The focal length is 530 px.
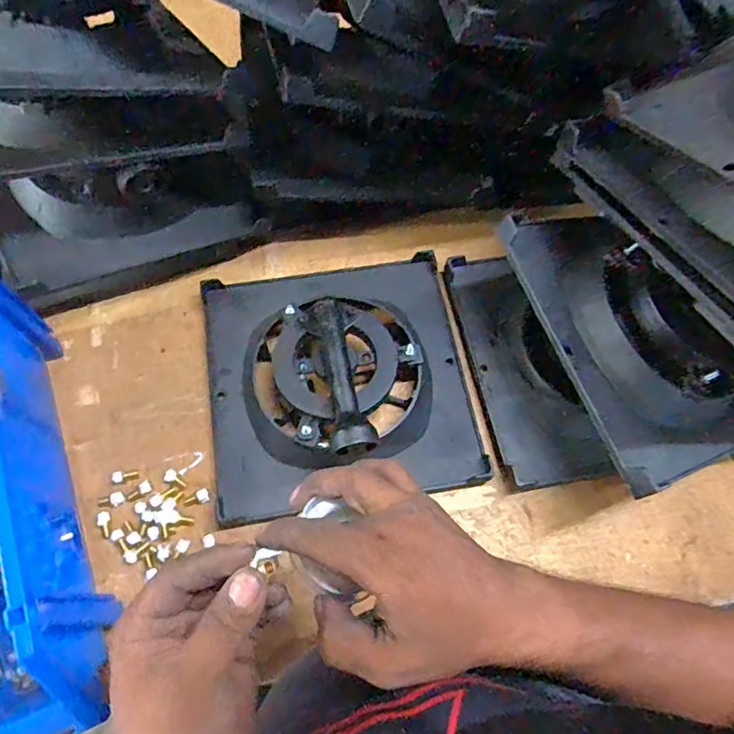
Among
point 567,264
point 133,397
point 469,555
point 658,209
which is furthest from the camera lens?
point 133,397

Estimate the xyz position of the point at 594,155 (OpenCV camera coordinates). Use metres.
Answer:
(0.209, -0.194, 0.497)

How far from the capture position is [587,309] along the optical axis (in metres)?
0.54

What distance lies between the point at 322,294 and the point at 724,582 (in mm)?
554

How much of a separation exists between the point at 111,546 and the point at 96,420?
150 millimetres

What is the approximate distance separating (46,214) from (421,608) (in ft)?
1.93

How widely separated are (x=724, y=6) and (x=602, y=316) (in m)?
0.26

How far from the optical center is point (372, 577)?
251 mm

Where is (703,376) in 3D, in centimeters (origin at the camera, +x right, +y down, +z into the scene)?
(31.4, 0.9, 50.0)

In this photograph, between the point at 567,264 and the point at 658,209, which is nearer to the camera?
the point at 658,209

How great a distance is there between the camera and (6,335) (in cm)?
53.2

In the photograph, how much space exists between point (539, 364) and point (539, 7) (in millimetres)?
351

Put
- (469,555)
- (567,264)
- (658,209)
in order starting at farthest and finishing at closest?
(567,264), (658,209), (469,555)

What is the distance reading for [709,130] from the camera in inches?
17.91

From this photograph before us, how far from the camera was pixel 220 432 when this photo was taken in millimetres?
601

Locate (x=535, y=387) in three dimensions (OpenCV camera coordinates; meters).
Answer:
(0.197, 0.024, 0.624)

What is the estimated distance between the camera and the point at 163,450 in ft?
1.98

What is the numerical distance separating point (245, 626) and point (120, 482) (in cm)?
39.4

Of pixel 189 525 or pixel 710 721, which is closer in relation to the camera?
pixel 710 721

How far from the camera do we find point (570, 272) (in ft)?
1.79

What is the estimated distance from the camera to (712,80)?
44.1 centimetres

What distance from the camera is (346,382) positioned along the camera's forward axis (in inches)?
20.97

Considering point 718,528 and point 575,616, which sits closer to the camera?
point 575,616
